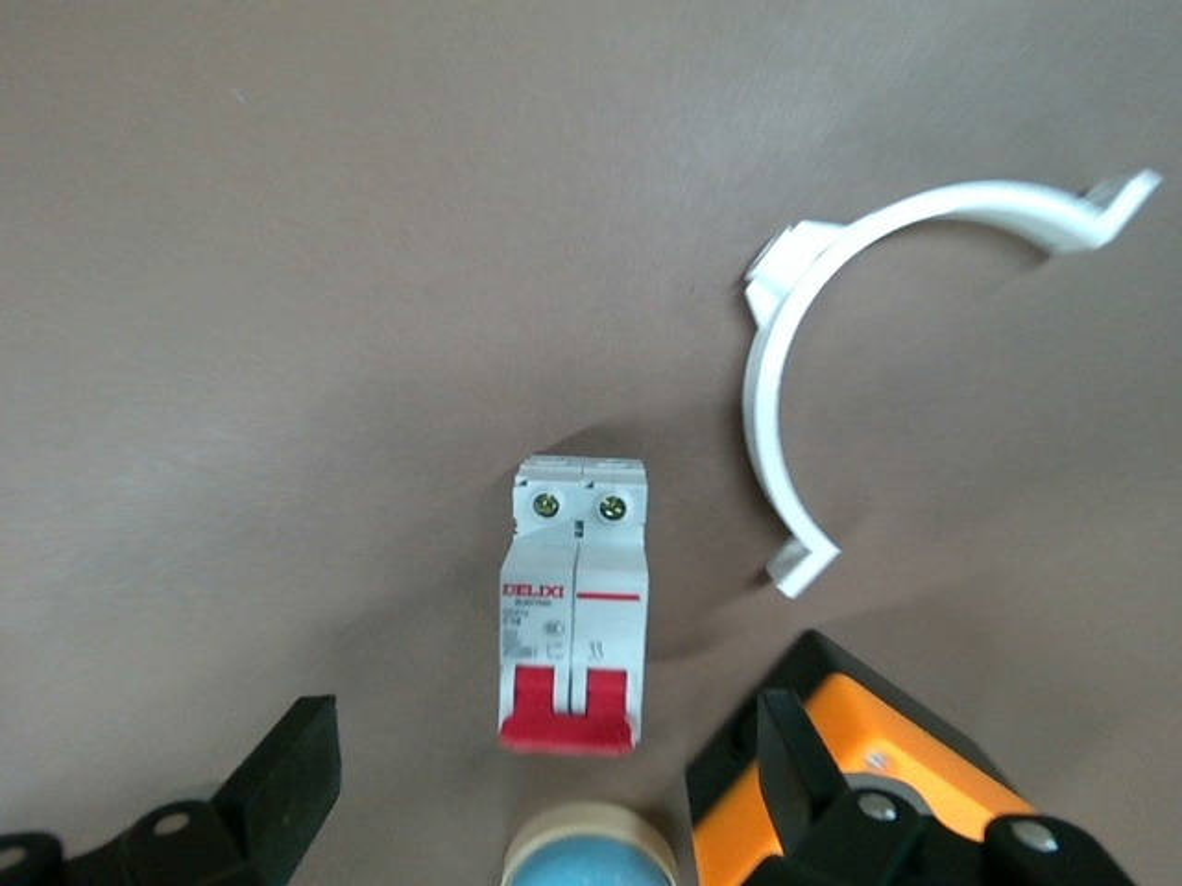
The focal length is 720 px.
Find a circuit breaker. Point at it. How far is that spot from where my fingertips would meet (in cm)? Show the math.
Where the fingertips would meet: pixel (548, 706), depth ≈ 16.4 cm
Circuit breaker: pixel (575, 598), depth ≈ 17.2 cm
Ahead = object depth - fingertip depth = 17.2 - 16.4 = 0.8 cm
Right of the fingertips ≈ 0.6 cm
Down from the fingertips ≈ -2.3 cm
Distance = √(ahead² + right² + down²) = √(0.8² + 0.6² + (-2.3)²) = 2.5 cm
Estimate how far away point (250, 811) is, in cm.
11.3
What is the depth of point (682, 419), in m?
0.224
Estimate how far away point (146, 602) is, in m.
0.243
